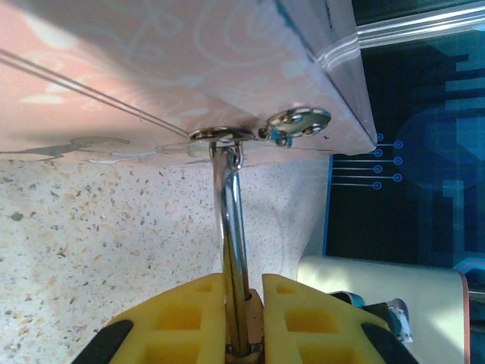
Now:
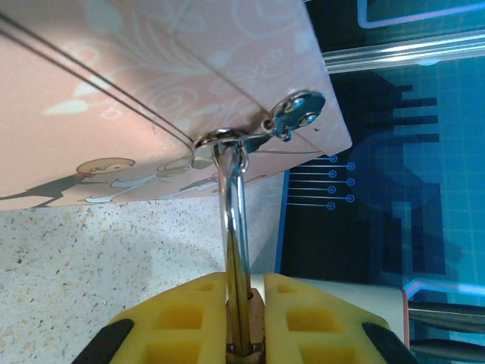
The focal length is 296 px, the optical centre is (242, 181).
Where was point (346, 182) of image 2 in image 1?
[393, 161]
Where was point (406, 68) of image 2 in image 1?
[462, 35]
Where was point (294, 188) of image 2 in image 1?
[338, 168]
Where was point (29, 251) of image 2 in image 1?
[153, 256]
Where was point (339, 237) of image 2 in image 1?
[386, 217]
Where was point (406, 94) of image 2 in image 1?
[461, 65]
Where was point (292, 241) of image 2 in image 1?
[337, 221]
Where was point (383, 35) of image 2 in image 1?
[435, 0]
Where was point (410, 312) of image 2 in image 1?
[470, 295]
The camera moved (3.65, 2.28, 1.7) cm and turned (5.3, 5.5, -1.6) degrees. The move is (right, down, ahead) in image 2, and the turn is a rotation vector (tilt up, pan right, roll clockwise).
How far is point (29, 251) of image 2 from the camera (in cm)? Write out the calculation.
Match in image 1: (153, 256)
Lens distortion: small
Without the rotation = (153, 256) rotated by (-5.3, -5.5, 1.6) degrees = (115, 286)
Parallax in x = 115 - 29 = 86 px
Pixels from centre = 115 - 242 = -127 px
Depth = (focal length · move right - pixels from centre · move ahead) / parallax = (296 · 3.65 - (-127) · 1.7) / 86 = (1080.4 - (-215.9)) / 86 = 1296.3 / 86 = 15.1 cm
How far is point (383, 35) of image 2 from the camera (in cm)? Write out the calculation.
Match in image 1: (435, 0)
Lens distortion: small
Without the rotation = (435, 0) rotated by (-5.3, -5.5, 1.6) degrees = (393, 49)
Parallax in y = 49 - 35 = 14 px
Pixels from centre = 49 - 181 = -132 px
Depth = (focal length · move down - pixels from centre · move ahead) / parallax = (296 · 2.28 - (-132) · 1.7) / 14 = (674.88 - (-224.4)) / 14 = 899.28 / 14 = 64.2 cm
